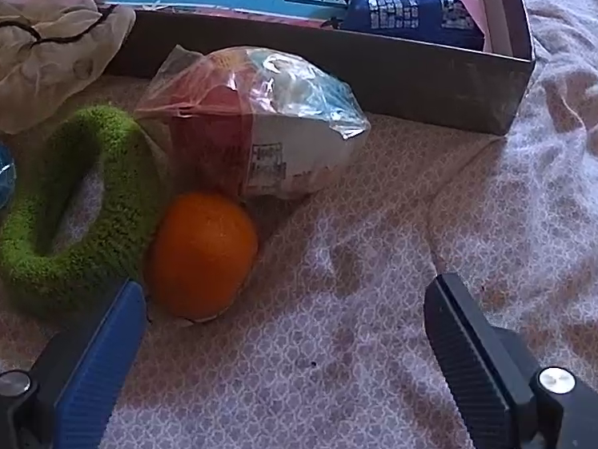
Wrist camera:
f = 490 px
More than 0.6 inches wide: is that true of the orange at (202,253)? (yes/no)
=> yes
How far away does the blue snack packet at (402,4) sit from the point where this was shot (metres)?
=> It's 0.208 metres away.
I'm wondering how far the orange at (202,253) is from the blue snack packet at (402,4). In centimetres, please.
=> approx 14.0 centimetres
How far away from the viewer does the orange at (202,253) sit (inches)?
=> It's about 5.4 inches away.
